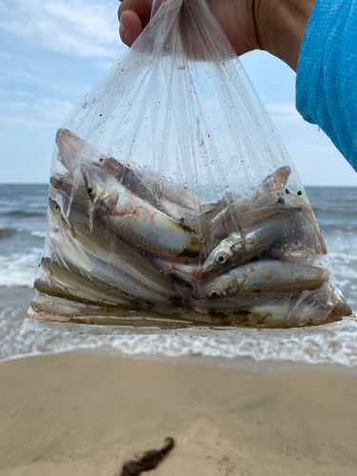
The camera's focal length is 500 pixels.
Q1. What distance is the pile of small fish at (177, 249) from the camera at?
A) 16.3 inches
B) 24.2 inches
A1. A

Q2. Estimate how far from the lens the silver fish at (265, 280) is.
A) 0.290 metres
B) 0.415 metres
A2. B

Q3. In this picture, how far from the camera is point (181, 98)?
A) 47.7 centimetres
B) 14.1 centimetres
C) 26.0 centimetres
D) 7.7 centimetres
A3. A

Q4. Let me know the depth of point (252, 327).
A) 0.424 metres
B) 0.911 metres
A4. A

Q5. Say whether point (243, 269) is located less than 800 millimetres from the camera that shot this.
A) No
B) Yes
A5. B

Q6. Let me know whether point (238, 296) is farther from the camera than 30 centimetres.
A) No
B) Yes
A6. B

